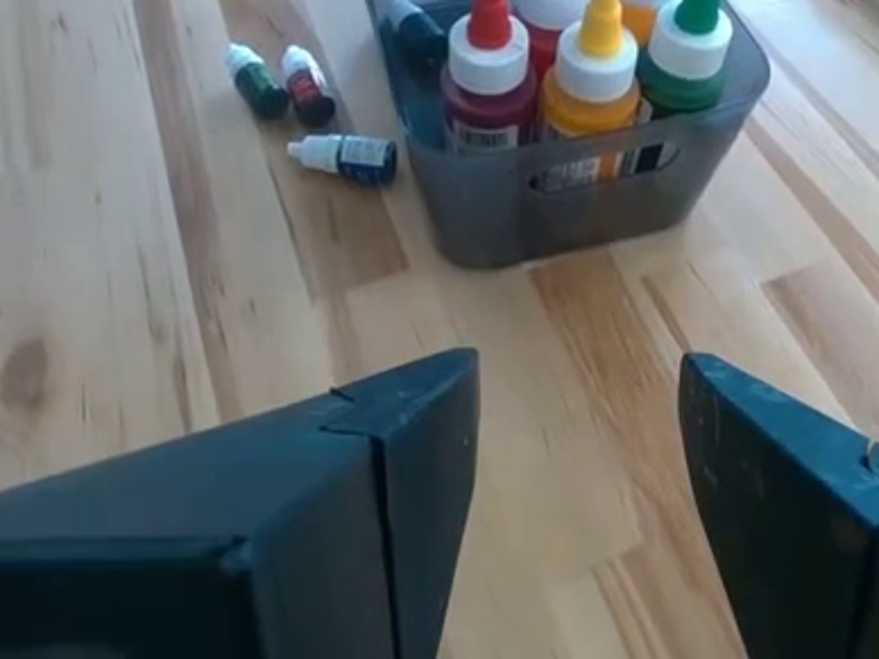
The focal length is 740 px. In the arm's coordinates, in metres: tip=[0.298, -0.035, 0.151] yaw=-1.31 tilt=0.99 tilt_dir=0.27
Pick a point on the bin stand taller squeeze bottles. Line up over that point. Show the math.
Bin stand taller squeeze bottles: pixel (578, 28)
Going straight down, the gripper lands at: (558, 602)
Error right in the image: about 0.008 m
Error up in the image: about 0.145 m
Image right, in the arm's axes = (cos(yaw), sin(yaw)) = (cos(-1.31), sin(-1.31)) = (0.258, -0.966)
Image up, in the arm's axes = (-sin(yaw), cos(yaw)) = (0.966, 0.258)
Move = error right * image right + error up * image up = 0.008 * (0.258, -0.966) + 0.145 * (0.966, 0.258) = (0.142, 0.030) m
Goal = tip + move = (0.298, -0.035) + (0.142, 0.030) = (0.440, -0.005) m
Length of the move = sqrt(0.142^2 + 0.030^2) = 0.145 m
Lined up before moving (within 0.02 m)? 0.145 >= 0.02, so no
